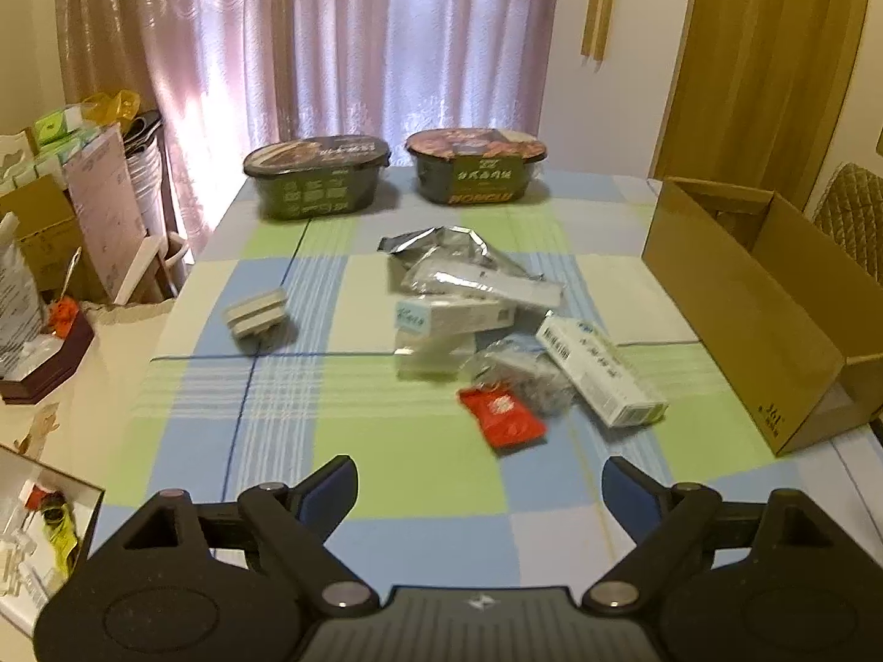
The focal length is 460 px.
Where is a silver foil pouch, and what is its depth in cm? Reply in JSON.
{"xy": [447, 248], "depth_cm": 46.1}
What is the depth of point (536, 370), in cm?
37.5
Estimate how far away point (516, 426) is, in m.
0.361
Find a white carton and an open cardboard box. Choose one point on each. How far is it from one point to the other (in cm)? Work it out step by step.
White carton: pixel (599, 369), depth ≈ 37.4 cm
Open cardboard box: pixel (737, 305), depth ≈ 41.2 cm
Difference in the image plane ≈ 17.3 cm
Depth difference = 41.2 − 37.4 = 3.8 cm
Distance = √(difference in the image plane² + depth difference²) = √(17.3² + 3.8²) = 17.7 cm
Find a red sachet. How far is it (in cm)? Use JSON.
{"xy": [501, 415], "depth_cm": 36.8}
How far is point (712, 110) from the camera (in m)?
0.727
